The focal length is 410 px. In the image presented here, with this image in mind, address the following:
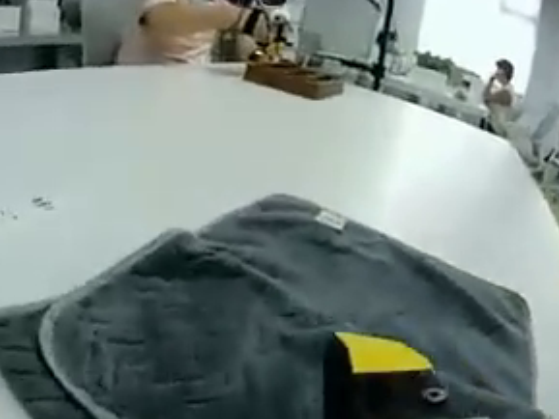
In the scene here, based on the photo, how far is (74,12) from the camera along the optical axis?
7.309 feet

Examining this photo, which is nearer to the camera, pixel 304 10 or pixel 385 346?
pixel 385 346

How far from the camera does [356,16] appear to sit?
5006 millimetres

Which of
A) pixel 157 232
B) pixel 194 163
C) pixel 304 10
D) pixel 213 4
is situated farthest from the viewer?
pixel 304 10

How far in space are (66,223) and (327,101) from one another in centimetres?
100.7

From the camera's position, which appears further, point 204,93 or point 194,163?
point 204,93

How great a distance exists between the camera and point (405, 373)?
0.324 ft

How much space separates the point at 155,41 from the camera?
4.077 ft

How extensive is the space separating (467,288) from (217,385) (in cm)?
28.3

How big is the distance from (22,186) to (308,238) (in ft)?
0.964

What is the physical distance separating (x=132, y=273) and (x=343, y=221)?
0.257m

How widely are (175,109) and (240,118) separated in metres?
0.131

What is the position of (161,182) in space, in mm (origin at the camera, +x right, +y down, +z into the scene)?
(-134, -30, 451)

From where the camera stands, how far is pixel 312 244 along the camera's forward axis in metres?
0.390

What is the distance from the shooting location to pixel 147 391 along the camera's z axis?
0.620 feet

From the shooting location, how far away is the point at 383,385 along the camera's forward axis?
3.66 inches

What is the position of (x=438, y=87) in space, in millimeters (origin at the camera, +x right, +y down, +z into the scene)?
(1404, -953, 3204)

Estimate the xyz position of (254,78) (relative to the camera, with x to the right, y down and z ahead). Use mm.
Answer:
(-68, -406, 1232)

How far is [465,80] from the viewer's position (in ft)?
10.883

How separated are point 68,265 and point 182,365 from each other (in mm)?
135

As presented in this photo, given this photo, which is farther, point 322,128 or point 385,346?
point 322,128

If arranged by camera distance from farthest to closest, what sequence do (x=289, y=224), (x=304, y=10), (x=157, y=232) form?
(x=304, y=10)
(x=289, y=224)
(x=157, y=232)

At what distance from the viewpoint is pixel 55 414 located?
0.162m
